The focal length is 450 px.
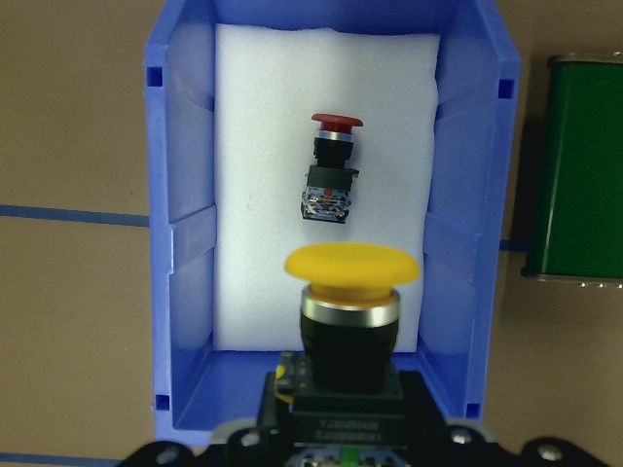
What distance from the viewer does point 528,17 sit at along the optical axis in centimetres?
37.2

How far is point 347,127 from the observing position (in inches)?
13.18

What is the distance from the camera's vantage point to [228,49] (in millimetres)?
347

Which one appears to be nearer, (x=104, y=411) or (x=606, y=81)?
(x=606, y=81)

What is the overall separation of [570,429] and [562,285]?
0.481ft

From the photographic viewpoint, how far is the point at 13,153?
38.4 centimetres

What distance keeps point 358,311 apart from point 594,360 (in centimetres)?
39.5

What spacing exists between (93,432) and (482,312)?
1.229ft

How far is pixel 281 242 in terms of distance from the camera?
36.9 cm

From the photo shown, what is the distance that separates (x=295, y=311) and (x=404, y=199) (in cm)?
12.9

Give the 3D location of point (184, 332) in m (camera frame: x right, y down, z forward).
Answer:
(-0.088, 0.066, 0.306)

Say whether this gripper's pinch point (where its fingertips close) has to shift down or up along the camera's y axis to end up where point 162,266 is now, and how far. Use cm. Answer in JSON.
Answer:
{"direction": "up", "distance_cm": 3.9}

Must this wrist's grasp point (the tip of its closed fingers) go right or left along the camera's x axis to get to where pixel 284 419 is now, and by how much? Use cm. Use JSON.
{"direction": "left", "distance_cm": 2.1}

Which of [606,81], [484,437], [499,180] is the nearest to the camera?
[484,437]

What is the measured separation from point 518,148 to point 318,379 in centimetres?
32.4

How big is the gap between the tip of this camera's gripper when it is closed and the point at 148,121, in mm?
188

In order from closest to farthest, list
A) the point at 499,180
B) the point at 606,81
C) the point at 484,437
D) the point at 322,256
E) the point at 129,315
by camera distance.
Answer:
1. the point at 484,437
2. the point at 322,256
3. the point at 499,180
4. the point at 606,81
5. the point at 129,315

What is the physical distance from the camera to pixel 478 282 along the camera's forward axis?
0.277 meters

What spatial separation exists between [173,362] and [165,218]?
0.093 metres

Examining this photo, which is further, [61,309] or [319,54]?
[61,309]

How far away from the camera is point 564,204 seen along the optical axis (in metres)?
0.330

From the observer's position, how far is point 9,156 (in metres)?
0.384

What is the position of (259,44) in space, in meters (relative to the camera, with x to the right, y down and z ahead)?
(-0.042, -0.147, 0.347)

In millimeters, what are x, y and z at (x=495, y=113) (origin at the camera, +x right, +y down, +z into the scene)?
(104, -70, 258)

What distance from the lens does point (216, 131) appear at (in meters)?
0.357

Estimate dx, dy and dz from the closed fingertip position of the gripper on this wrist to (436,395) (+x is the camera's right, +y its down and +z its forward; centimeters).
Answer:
(7.7, 6.0, 17.1)

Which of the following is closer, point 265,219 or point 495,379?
point 265,219
